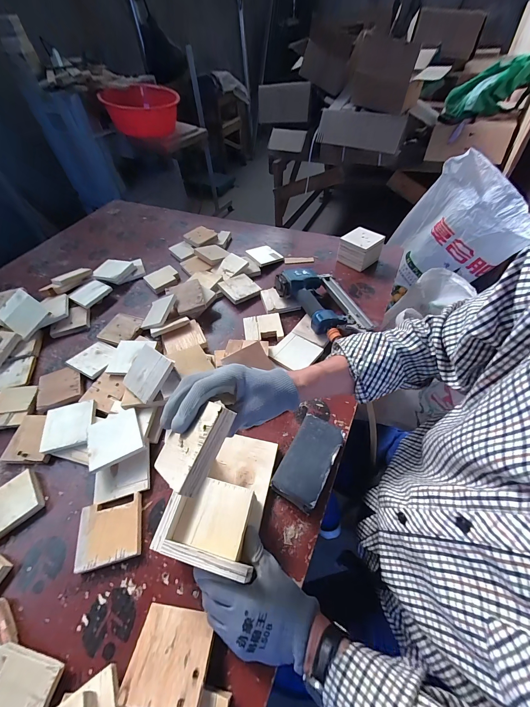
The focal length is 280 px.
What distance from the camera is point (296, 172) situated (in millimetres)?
1518

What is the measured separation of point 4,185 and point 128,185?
2.117 feet

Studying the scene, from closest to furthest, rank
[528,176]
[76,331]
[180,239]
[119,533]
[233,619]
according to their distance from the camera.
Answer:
[233,619] < [119,533] < [76,331] < [180,239] < [528,176]

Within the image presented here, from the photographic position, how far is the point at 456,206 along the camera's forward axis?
963 mm

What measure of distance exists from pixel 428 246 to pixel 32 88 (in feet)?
6.183

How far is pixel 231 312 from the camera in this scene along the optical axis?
28.83 inches

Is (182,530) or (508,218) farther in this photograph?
(508,218)

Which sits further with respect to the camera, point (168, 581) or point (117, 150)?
point (117, 150)

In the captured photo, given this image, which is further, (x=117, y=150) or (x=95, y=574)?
(x=117, y=150)

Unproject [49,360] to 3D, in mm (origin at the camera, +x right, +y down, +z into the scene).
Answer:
(-516, 16, 661)

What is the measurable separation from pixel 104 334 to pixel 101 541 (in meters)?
0.438

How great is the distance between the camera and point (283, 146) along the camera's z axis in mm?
1401

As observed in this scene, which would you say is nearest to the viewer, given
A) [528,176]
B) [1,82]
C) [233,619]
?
[233,619]

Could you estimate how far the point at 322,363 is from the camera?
0.377 metres

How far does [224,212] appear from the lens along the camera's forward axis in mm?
2341

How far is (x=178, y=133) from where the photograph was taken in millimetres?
1360

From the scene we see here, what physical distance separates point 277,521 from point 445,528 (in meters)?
0.246

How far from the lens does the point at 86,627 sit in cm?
37.2

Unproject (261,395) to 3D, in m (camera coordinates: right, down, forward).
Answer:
(-0.004, 0.049, 0.320)

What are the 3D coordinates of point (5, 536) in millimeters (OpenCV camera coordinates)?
(-418, 295, 445)

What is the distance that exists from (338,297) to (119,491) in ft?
2.010

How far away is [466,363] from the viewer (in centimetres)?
30.7

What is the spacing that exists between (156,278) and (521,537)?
0.872 metres
